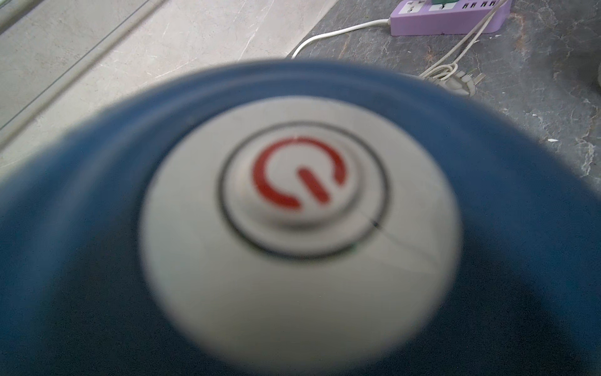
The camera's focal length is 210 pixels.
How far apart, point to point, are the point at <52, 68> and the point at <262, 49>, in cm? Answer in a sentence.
A string stretched from the point at <52, 68> to the point at <262, 49> would measure 39.2 centimetres.
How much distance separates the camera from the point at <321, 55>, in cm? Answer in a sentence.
The point at <321, 55> appears at a camera distance of 45.0 centimetres.
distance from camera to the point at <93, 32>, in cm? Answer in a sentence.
The distance between the lens and the point at <93, 32> is 35.0 centimetres.
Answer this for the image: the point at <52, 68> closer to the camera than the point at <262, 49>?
yes
